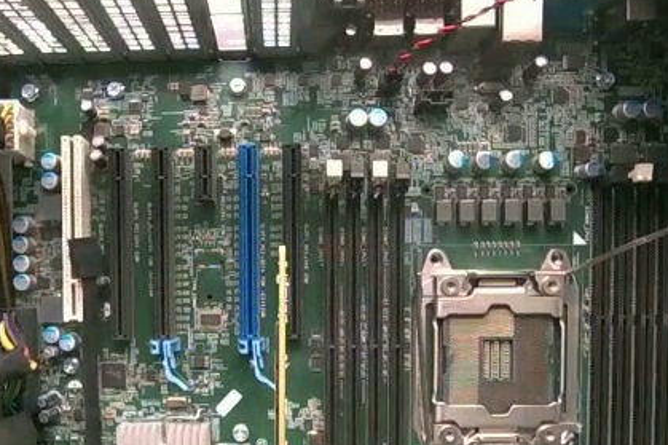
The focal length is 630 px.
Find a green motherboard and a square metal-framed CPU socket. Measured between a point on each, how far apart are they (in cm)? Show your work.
Green motherboard: pixel (180, 126), depth: about 30.0 cm
Square metal-framed CPU socket: pixel (496, 350), depth: about 29.4 cm
Difference across the image: about 18.3 cm
Depth difference = 30.0 - 29.4 = 0.6 cm
Distance = sqrt(difference across the image^2 + depth difference^2) = sqrt(18.3^2 + 0.6^2) = 18.3 cm
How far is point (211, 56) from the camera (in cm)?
29.5
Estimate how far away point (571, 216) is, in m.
0.292
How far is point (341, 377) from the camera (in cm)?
29.8
